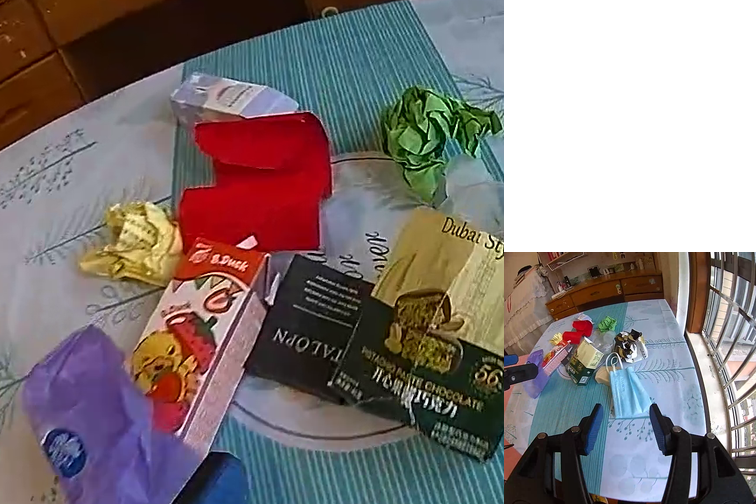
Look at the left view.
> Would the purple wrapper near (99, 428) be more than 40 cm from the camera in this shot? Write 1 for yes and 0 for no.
0
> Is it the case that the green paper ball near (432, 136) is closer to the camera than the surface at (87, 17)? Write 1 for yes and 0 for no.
1
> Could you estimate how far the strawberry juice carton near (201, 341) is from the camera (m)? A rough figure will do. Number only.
0.30
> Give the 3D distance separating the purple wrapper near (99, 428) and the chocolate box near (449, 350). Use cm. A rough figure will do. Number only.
18
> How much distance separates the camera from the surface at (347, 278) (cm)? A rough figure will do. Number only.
32
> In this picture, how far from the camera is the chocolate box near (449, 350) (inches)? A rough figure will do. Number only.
9
